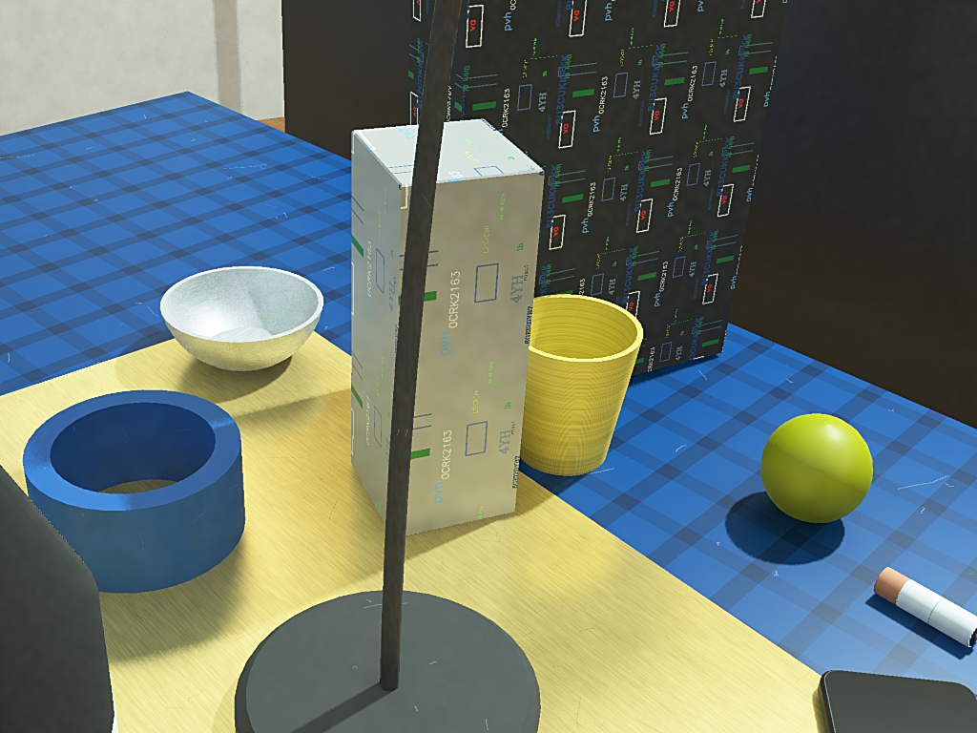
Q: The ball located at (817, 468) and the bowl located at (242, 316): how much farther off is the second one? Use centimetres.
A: approximately 16.5 centimeters
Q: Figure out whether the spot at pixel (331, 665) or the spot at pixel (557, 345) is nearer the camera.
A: the spot at pixel (331, 665)
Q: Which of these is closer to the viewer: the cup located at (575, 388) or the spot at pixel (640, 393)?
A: the cup located at (575, 388)
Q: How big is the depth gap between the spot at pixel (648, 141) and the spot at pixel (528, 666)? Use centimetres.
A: approximately 15.5 centimeters
